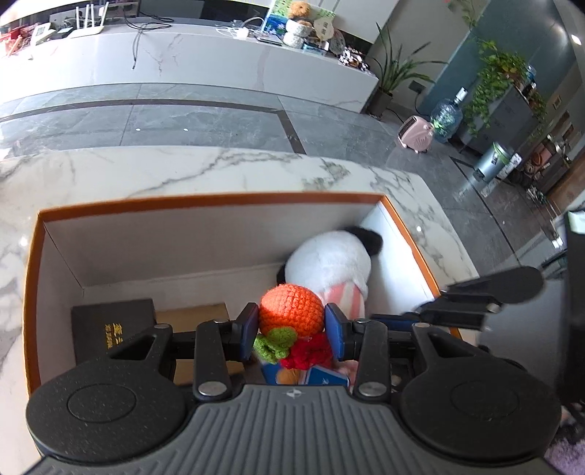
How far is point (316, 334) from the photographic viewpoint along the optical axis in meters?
0.136

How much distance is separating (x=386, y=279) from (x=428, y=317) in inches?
3.34

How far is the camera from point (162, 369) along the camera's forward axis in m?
0.070

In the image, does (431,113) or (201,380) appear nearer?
(201,380)

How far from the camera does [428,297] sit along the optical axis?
0.212m

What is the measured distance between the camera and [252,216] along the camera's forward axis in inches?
8.09

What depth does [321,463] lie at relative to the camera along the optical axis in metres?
0.039

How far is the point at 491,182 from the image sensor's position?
224.1 cm

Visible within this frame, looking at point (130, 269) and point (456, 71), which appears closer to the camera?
point (130, 269)

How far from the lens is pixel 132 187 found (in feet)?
0.947

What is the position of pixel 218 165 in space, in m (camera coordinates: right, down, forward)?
(-0.104, -0.109, 0.359)

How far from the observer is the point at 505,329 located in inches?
4.75

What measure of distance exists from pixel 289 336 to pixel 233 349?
0.042m

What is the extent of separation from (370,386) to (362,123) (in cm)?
182.6

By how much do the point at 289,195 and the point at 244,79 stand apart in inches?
56.52

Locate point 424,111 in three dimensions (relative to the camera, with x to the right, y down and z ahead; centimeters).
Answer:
(119.1, -120.0, 206.0)

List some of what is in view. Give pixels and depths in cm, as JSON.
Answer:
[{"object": "box", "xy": [204, 199], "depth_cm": 17.3}, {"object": "marble tabletop", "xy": [182, 171], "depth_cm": 33.1}, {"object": "black book", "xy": [109, 329], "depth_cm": 16.8}, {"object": "crochet toy", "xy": [291, 310], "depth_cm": 13.5}, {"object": "brown carton", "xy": [193, 314], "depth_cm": 19.3}]

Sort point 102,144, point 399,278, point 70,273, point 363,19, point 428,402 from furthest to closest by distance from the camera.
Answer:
1. point 363,19
2. point 102,144
3. point 399,278
4. point 70,273
5. point 428,402
